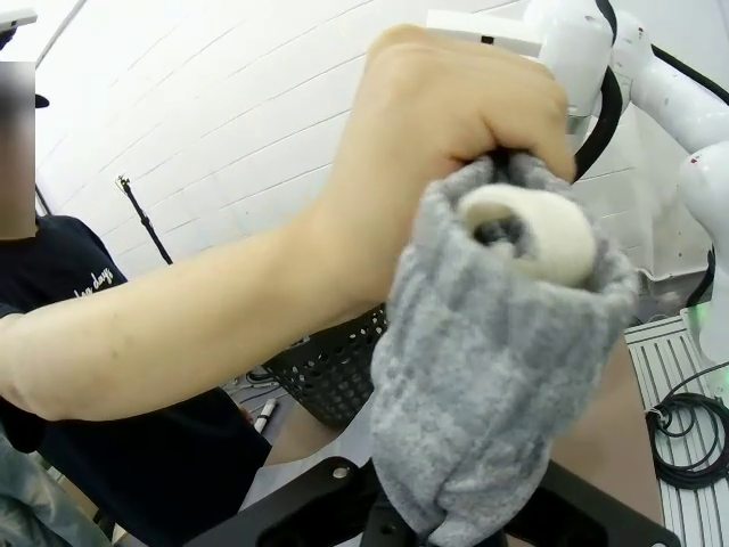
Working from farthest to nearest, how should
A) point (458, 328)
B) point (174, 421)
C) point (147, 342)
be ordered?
point (174, 421), point (147, 342), point (458, 328)

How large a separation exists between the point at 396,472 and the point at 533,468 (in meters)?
0.027

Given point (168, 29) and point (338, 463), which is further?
point (168, 29)

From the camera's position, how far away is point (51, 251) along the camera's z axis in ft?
1.463

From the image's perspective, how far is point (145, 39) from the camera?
1621 millimetres

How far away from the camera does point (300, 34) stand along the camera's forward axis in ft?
4.977

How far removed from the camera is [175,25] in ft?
5.122

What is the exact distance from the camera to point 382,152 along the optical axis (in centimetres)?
12.2

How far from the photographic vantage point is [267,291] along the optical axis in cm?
15.6

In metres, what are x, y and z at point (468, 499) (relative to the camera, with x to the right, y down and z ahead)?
(0.020, 0.042, 0.070)

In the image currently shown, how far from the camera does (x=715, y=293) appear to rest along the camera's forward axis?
1.595 ft

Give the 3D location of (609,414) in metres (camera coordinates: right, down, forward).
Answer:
(0.319, 0.176, 0.452)

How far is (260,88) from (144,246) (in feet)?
4.656

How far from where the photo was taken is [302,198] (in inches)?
77.00

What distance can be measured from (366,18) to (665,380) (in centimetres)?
157.9

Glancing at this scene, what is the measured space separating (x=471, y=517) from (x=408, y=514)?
0.014 meters

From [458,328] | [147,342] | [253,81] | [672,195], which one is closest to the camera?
[458,328]

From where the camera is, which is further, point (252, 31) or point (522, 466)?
point (252, 31)

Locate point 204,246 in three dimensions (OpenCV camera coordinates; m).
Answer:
(-0.944, -0.191, 2.313)

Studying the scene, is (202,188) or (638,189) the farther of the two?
(202,188)

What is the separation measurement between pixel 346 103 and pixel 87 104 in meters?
1.626

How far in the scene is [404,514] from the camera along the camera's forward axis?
8.0cm

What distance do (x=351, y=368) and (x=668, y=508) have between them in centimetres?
50.2
